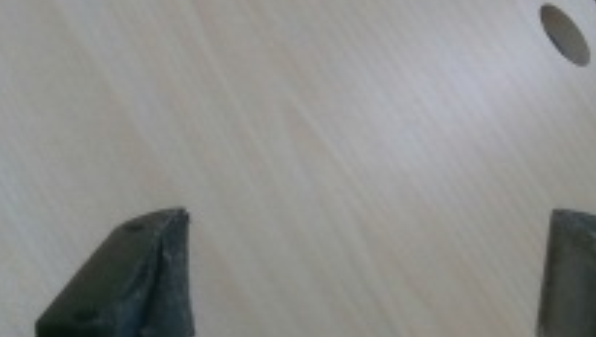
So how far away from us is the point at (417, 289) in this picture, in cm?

Approximately 25.4 cm.

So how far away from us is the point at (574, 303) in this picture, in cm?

Approximately 9.2 cm.

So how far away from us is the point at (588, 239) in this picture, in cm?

Approximately 8.8 cm.

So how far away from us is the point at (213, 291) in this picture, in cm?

Approximately 20.4 cm.

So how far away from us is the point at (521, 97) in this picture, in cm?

Approximately 36.8 cm.

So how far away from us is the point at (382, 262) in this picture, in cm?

Approximately 25.0 cm.

